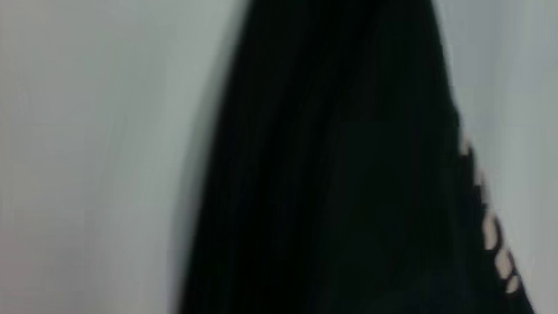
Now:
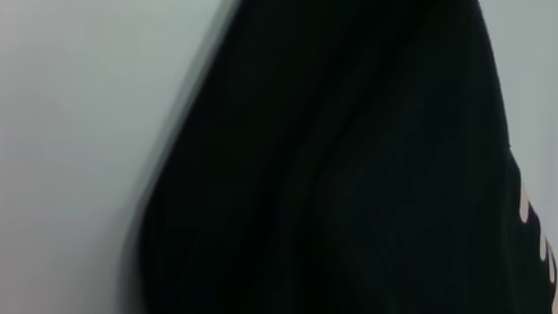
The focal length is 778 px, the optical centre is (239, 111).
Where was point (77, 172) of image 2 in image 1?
[161, 108]
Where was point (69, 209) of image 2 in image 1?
[157, 133]
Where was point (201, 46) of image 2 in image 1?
[232, 15]
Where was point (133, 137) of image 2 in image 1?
[192, 83]
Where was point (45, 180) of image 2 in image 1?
[144, 113]
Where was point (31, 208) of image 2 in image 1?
[137, 132]
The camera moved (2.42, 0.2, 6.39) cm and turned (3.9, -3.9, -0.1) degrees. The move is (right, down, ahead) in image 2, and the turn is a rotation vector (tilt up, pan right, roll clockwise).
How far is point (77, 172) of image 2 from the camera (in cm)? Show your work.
Same point in image 1: (161, 108)
Lens distortion: small
Corrected for the turn = (161, 108) rotated by (-3.9, 3.9, 0.1) degrees = (214, 161)
Disparity in x = 214 - 77 = 137 px
Pixels from centre = 214 - 239 = -25 px
Depth = (focal length × move right - pixels from centre × move ahead) / disparity = (778 × 2.42 - (-25) × 6.39) / 137 = (1882.76 - (-159.75)) / 137 = 2042.51 / 137 = 14.9 cm
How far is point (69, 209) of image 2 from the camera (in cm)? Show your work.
Same point in image 1: (157, 133)
Lens distortion: small
Corrected for the turn = (157, 133) rotated by (-3.9, 3.9, 0.1) degrees = (210, 186)
Disparity in x = 210 - 69 = 141 px
Pixels from centre = 210 - 239 = -29 px
Depth = (focal length × move right - pixels from centre × move ahead) / disparity = (778 × 2.42 - (-29) × 6.39) / 141 = (1882.76 - (-185.31)) / 141 = 2068.07 / 141 = 14.7 cm
